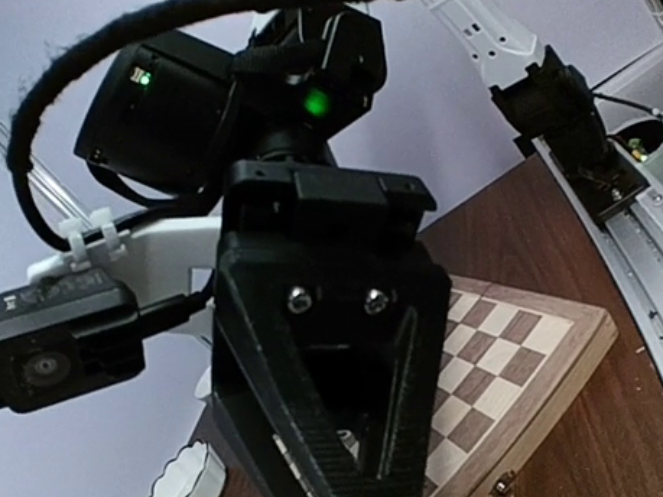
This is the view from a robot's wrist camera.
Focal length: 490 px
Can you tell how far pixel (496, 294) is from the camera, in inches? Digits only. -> 16.8
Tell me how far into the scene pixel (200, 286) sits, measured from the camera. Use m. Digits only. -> 0.156
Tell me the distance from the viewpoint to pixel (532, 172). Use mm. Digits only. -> 609
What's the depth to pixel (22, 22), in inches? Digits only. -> 28.4
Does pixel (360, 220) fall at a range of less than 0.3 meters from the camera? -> yes
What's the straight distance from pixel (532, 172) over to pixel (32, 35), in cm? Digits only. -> 88.0
